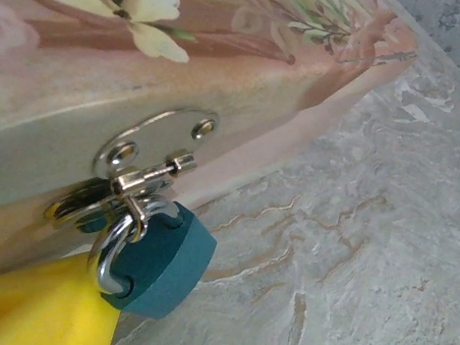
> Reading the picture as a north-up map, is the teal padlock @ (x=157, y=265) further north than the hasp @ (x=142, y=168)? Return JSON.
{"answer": "no"}
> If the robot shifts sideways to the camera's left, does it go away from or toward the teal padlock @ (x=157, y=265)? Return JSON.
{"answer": "toward"}
